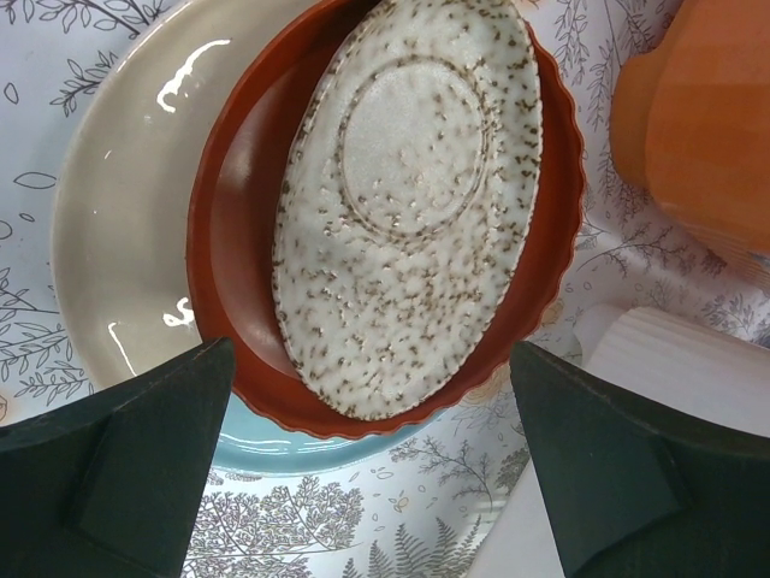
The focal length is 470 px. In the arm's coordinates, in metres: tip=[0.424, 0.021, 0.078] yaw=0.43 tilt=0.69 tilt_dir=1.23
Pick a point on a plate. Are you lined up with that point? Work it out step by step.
Plate: at (118, 213)
Where the gripper would land, going straight down: (319, 303)
Error right in the image: about -0.063 m
Error up in the image: about 0.041 m
Image right, in the arm's axes = (cos(yaw), sin(yaw)) = (cos(0.43), sin(0.43)) = (0.909, 0.417)
Image up, in the arm's axes = (-sin(yaw), cos(yaw)) = (-0.417, 0.909)
Move = error right * image right + error up * image up = -0.063 * (0.909, 0.417) + 0.041 * (-0.417, 0.909) = (-0.074, 0.011) m
Goal = tip + move = (0.424, 0.021) + (-0.074, 0.011) = (0.350, 0.032) m
Length of the move = sqrt((-0.074)^2 + 0.011^2) = 0.075 m
Lined up (within 0.02 m)? 0.075 >= 0.02, so no
